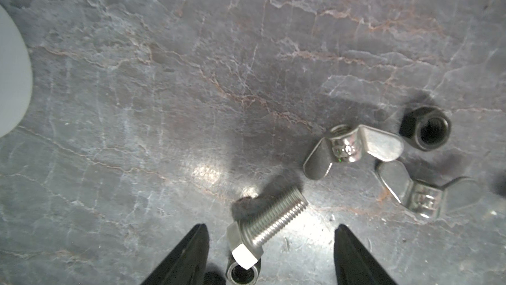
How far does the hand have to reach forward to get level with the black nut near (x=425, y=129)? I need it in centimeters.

Still 3.4 centimeters.

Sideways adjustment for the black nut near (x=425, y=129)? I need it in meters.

About 0.091 meters to the right.

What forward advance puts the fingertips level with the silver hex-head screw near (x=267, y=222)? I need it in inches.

About 0.6 inches along the axis.

